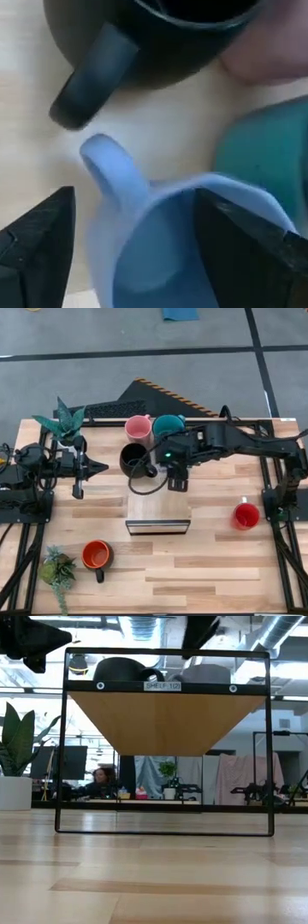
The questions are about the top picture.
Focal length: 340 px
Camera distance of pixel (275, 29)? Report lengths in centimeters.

~21.0 centimeters

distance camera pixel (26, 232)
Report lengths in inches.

~2.8 inches

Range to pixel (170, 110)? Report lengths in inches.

~9.5 inches

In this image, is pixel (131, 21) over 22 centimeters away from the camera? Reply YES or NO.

NO

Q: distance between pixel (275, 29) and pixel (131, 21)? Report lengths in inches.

~4.5 inches

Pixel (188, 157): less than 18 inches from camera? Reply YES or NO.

YES

